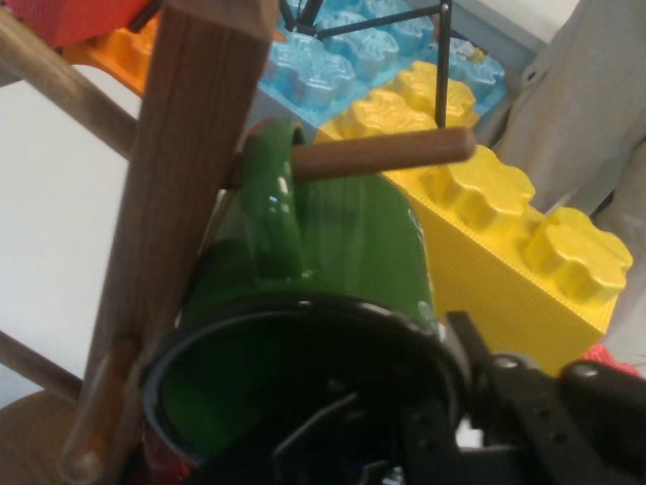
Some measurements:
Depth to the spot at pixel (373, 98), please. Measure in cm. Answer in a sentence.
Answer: The z-distance from the camera to the spot at pixel (373, 98) is 89.5 centimeters.
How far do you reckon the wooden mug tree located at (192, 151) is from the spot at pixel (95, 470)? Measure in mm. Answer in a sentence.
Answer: Measured in 3D, the distance from the wooden mug tree located at (192, 151) to the spot at pixel (95, 470) is 82 millimeters.
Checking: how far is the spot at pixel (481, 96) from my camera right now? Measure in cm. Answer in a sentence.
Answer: The spot at pixel (481, 96) appears at a camera distance of 107.7 centimeters.
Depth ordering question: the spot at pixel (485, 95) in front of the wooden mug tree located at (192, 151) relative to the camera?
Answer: No
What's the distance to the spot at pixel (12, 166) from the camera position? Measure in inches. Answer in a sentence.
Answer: The spot at pixel (12, 166) appears at a camera distance of 18.4 inches.
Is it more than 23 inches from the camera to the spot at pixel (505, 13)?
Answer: Yes
